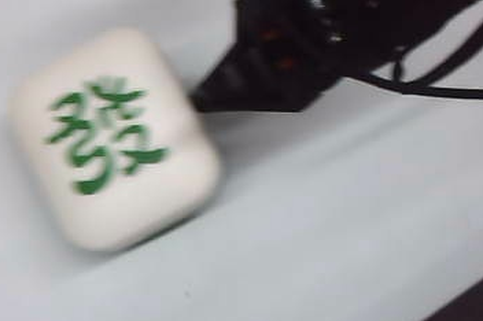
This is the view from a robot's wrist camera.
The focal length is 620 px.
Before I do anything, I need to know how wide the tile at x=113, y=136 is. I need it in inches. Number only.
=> 3.4
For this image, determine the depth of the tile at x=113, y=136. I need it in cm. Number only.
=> 30.8
